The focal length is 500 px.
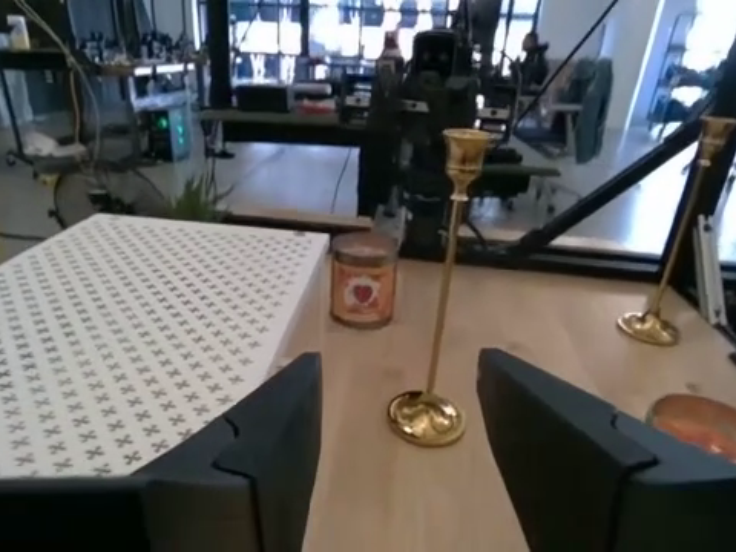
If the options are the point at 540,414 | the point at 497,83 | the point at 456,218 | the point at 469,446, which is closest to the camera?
the point at 540,414

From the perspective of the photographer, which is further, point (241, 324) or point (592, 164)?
point (592, 164)

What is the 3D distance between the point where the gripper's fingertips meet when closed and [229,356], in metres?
0.166

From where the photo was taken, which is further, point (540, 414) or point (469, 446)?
point (469, 446)

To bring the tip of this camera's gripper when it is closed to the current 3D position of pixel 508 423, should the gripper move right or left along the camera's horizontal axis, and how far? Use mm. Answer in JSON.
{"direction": "right", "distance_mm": 19}

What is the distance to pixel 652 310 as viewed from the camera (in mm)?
581

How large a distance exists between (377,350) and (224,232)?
7.85 inches

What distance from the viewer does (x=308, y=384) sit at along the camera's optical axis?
0.087 m

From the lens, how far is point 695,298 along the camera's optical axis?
68.1 cm

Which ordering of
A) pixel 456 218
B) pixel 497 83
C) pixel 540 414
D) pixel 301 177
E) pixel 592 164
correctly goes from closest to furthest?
1. pixel 540 414
2. pixel 456 218
3. pixel 497 83
4. pixel 301 177
5. pixel 592 164

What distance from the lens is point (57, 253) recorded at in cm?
35.1

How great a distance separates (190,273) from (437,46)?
0.348m

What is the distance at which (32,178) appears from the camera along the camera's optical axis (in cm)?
369.0

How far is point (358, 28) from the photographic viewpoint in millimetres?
3237

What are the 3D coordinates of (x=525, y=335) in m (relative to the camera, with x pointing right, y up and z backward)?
(0.176, -0.067, -0.564)

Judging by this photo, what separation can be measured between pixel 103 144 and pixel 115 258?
4.053m

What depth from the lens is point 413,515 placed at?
0.334 meters

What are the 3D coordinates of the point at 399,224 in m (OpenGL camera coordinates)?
(0.048, 0.080, -0.776)

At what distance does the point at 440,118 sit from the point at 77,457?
41.6 centimetres

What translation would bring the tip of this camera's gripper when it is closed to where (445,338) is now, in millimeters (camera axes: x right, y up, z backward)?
(78, -48, -435)

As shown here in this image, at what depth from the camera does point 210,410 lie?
216mm

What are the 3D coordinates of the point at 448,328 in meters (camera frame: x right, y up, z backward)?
(0.090, -0.060, -0.563)

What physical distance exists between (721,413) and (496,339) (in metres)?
0.243

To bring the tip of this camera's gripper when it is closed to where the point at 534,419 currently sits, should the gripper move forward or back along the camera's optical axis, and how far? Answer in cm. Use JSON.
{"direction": "back", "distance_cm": 2.9}

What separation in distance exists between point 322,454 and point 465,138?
0.822ft

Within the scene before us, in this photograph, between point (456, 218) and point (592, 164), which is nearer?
point (456, 218)

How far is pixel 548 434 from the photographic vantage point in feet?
0.249
